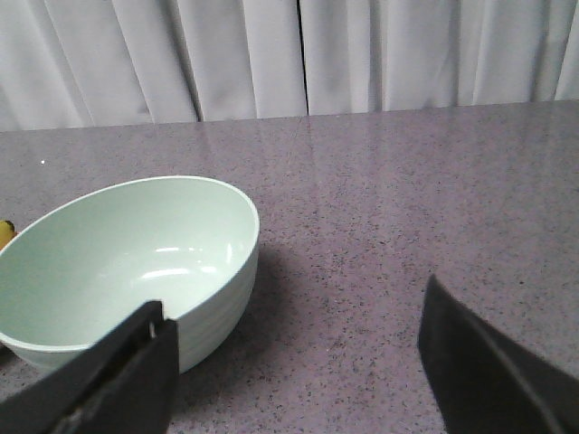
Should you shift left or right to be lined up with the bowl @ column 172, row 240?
Left.
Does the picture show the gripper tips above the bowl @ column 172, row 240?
No.
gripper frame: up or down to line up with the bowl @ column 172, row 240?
Down.
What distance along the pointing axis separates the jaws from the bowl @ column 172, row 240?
11.5 in.
